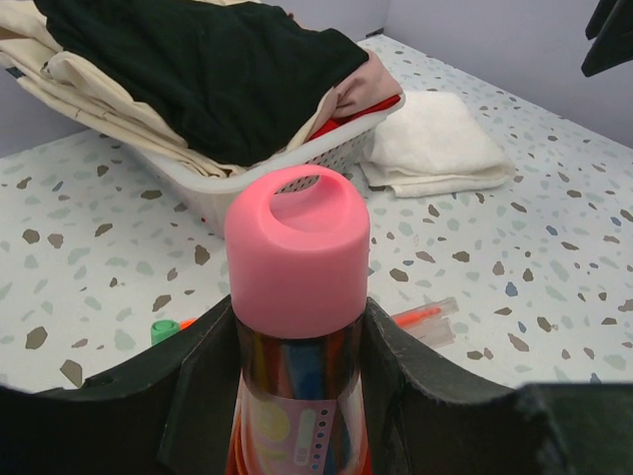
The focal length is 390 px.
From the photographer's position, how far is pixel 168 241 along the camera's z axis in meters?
0.38

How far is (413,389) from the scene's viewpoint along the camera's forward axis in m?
0.07

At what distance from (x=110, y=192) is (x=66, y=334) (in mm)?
164

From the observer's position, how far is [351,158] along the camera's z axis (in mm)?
436

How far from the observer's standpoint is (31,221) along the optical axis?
0.37 m

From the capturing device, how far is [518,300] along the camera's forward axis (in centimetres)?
37.2

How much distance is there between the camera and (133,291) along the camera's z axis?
33.5cm

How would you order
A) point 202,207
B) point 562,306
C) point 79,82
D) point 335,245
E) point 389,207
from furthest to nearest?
1. point 389,207
2. point 562,306
3. point 202,207
4. point 79,82
5. point 335,245

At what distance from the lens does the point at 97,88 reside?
0.902ft

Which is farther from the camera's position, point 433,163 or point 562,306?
point 433,163

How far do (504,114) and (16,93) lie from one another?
665 millimetres

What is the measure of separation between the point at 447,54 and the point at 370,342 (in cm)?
82.6

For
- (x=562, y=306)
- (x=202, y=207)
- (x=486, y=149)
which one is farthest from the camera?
(x=486, y=149)

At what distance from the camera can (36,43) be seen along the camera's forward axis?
0.34 metres

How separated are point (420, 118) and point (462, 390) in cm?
50.5

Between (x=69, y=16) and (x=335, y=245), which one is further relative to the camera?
(x=69, y=16)

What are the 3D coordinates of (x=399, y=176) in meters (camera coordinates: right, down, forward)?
(0.098, -0.072, 0.460)

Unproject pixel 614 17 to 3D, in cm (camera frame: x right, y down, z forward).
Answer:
(24.2, -17.8, 31.1)

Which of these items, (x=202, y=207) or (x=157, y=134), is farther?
(x=202, y=207)

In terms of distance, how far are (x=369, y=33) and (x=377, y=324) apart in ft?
2.82

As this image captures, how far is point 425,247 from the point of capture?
1.334ft

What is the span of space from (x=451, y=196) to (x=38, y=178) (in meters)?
0.46

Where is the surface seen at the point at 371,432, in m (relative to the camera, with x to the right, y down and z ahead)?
(0.015, 0.055, 0.109)
